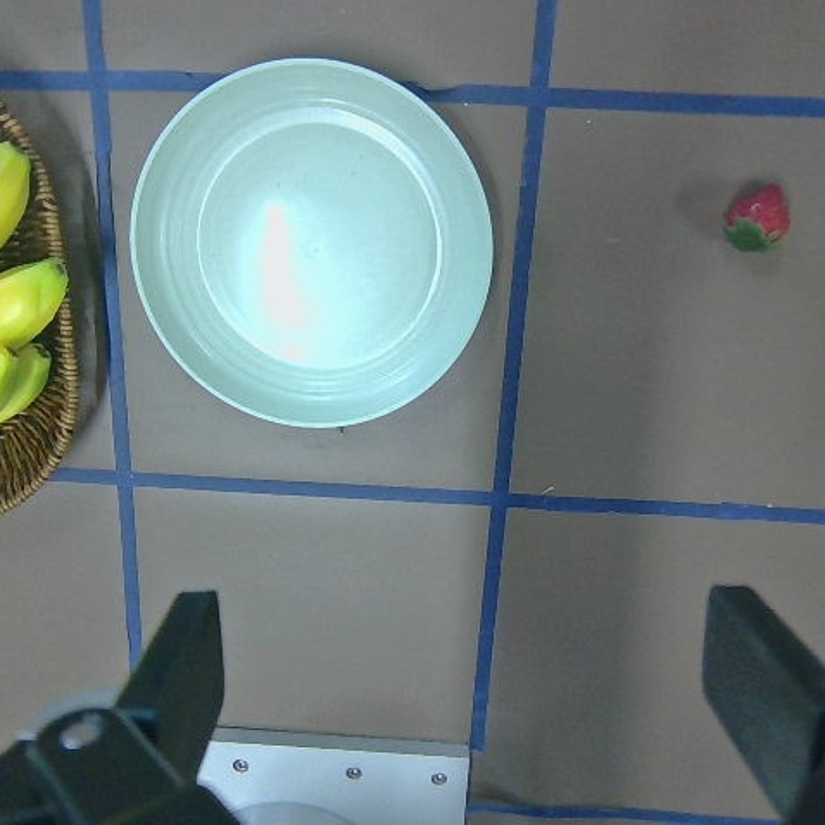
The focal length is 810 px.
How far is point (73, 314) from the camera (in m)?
0.48
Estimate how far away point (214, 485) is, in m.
0.51
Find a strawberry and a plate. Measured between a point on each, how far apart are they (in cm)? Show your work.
Strawberry: pixel (756, 221), depth ~ 41.7 cm
Plate: pixel (311, 233), depth ~ 45.1 cm
Offset across the image ~ 23.4 cm
Depth offset = 45.1 - 41.7 = 3.4 cm
Distance = sqrt(offset across the image**2 + depth offset**2) = sqrt(23.4**2 + 3.4**2) = 23.6 cm
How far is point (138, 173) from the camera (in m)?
0.45
